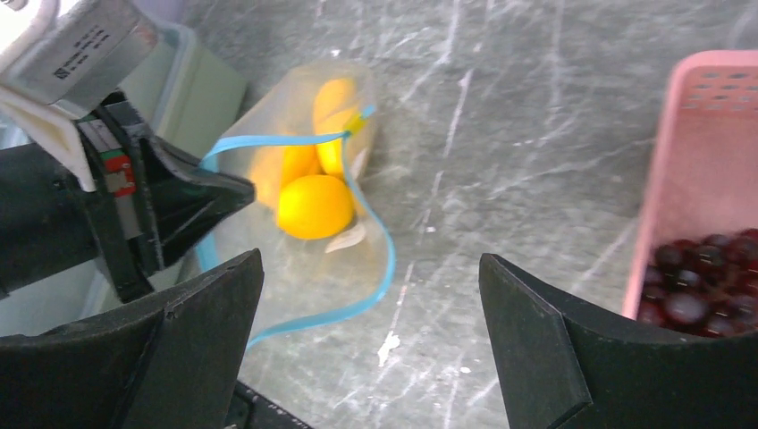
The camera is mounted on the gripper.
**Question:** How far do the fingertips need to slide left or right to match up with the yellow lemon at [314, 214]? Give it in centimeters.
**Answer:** Left 6.7 centimeters.

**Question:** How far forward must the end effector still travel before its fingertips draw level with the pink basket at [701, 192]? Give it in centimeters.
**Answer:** 13.4 centimeters.

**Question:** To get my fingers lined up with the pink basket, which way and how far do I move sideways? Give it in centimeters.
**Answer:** Right 26.3 centimeters.

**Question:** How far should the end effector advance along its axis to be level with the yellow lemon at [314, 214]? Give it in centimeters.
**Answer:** 16.8 centimeters.

